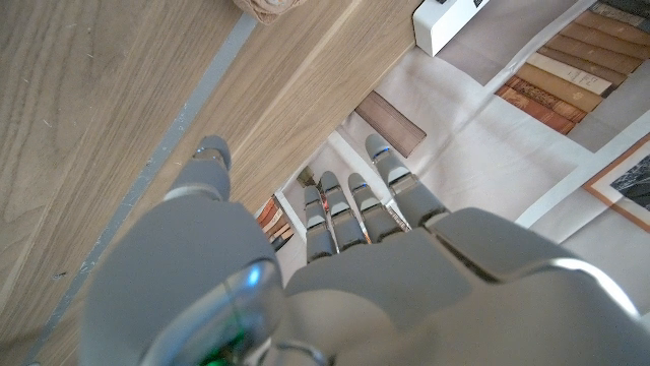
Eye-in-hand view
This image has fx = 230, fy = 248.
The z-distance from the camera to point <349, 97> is 17.4 in.
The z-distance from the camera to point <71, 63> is 8.0 in.
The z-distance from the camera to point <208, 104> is 11.8 in.
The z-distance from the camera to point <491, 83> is 14.2 in.
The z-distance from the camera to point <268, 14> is 7.5 in.
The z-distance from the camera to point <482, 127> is 14.0 in.
